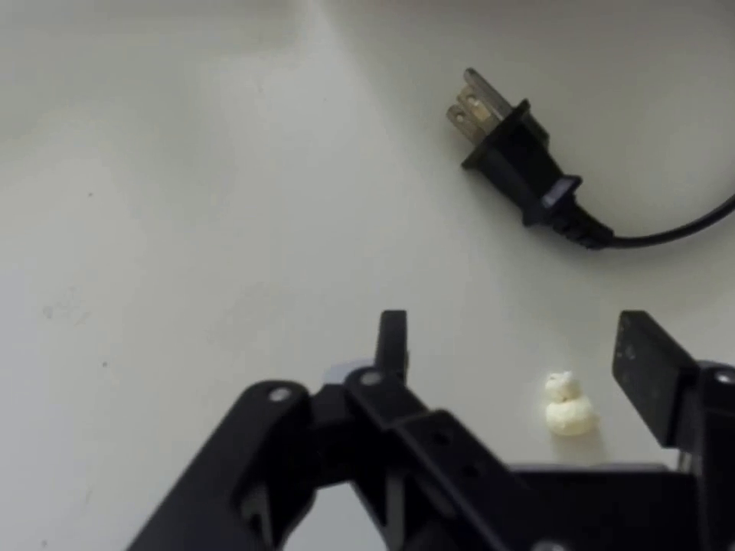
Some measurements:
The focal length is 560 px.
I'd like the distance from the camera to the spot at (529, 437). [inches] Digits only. 7.6
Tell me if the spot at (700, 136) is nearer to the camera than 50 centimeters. yes
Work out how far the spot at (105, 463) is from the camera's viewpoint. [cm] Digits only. 18.6
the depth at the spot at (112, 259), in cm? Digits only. 19.6
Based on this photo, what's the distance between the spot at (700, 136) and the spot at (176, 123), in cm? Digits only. 19.9
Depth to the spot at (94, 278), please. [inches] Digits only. 7.7
